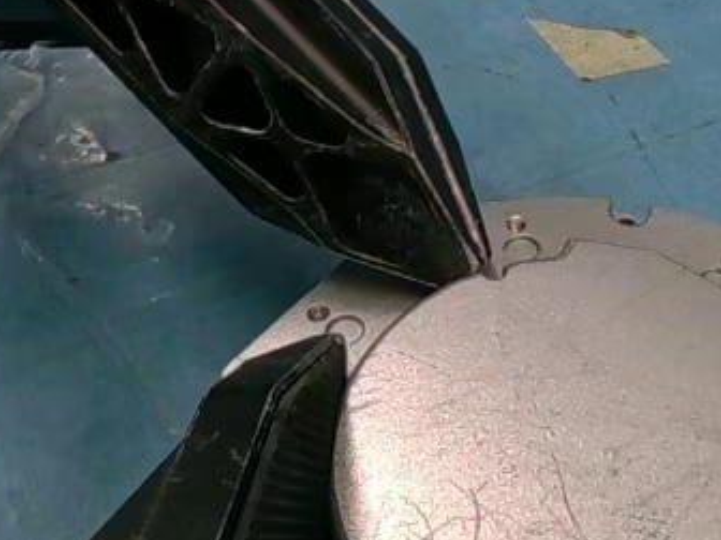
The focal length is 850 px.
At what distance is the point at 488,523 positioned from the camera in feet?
0.27

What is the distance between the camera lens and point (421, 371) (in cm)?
9.6

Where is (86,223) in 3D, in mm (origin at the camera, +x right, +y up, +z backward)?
(-49, 8, -162)

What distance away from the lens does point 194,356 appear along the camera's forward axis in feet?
0.46

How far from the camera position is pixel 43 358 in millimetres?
142

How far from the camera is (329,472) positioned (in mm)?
90

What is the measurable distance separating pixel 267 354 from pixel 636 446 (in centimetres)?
4.2

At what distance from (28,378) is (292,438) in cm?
7.4

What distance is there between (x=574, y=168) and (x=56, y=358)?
0.10 meters

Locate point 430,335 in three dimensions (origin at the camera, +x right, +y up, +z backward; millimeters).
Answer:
(8, -8, -100)

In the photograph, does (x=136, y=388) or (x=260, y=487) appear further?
(x=136, y=388)

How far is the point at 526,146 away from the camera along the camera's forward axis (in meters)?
0.17

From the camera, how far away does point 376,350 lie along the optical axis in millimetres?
100

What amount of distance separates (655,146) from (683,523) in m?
0.10

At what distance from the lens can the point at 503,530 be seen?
0.266ft

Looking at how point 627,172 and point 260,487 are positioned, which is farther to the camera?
point 627,172

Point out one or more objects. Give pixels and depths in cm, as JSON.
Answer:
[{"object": "small pale scrap", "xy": [597, 46], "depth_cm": 18.8}, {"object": "lid", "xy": [584, 485], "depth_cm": 8.3}]
